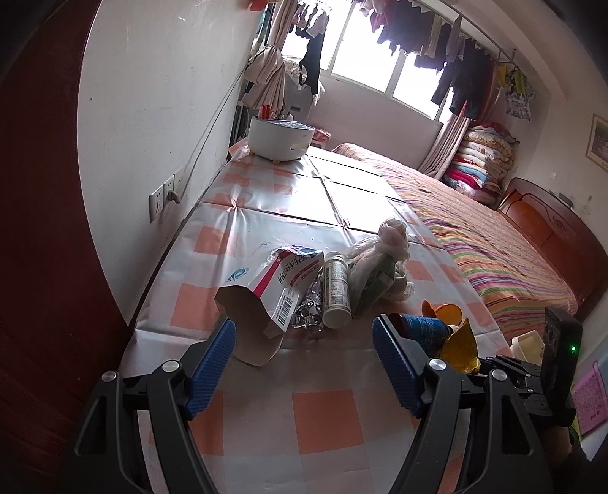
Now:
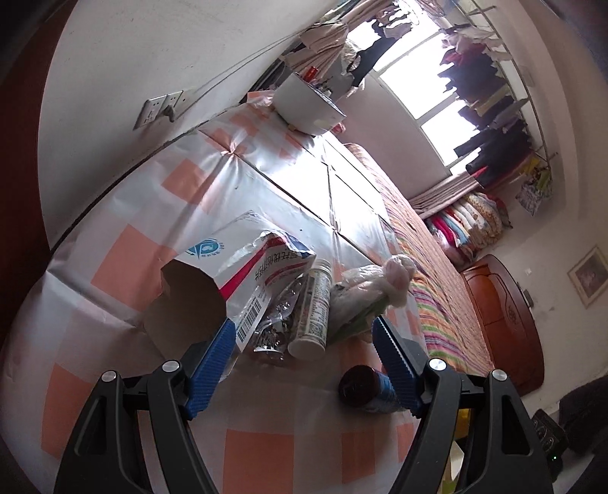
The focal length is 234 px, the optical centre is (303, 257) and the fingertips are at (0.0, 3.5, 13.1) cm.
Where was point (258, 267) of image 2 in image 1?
[278, 274]
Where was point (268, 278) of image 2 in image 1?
[291, 281]
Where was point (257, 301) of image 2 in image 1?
[288, 298]
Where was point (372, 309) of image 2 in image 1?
[380, 270]
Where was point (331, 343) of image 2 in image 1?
[363, 310]
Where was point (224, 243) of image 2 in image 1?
[248, 267]
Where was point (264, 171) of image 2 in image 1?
[266, 209]
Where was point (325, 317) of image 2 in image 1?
[343, 290]
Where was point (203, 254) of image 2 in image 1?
[236, 277]
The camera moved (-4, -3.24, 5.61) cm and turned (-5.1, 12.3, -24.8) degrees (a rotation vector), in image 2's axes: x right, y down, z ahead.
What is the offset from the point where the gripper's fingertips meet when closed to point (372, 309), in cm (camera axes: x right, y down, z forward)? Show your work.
In image 1: (380, 270)
Lens distortion: small
Corrected for the turn = (380, 270) rotated by (5.1, -12.3, 24.8) degrees = (321, 269)
Disparity in x = 321 - 372 = -51 px
Pixels from centre = 321 - 303 = 18 px
Depth = (focal length × move right - pixels from centre × move ahead) / disparity = (234 × (-4) - 18 × 5.61) / (-51) = (-936 - 100.98) / (-51) = -1036.98 / (-51) = 20.3 cm
Right of the camera ≈ 6.3 cm
Down from the camera ≈ 4.7 cm
From the fingertips = (right, down, depth) - fingertips = (6.3, 4.7, 20.3) - (0.0, 3.5, 13.1) = (6.3, 1.2, 7.2) cm
Between the fingers? no
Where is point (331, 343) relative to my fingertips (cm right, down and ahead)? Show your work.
In image 1: (363, 310)
Lens distortion: small
Corrected for the turn = (363, 310) rotated by (5.1, -12.3, 24.8) degrees = (290, 297)
Disparity in y = 297 - 343 = -46 px
Pixels from centre = 297 - 257 = 40 px
Depth = (focal length × move down - pixels from centre × move ahead) / disparity = (234 × (-3.24) - 40 × 5.61) / (-46) = (-758.16 - 224.4) / (-46) = -982.56 / (-46) = 21.4 cm
Right of the camera ≈ 2.7 cm
Down from the camera ≈ 8.2 cm
From the fingertips = (right, down, depth) - fingertips = (2.7, 8.2, 21.4) - (0.0, 3.5, 13.1) = (2.7, 4.7, 8.3) cm
Between the fingers? no
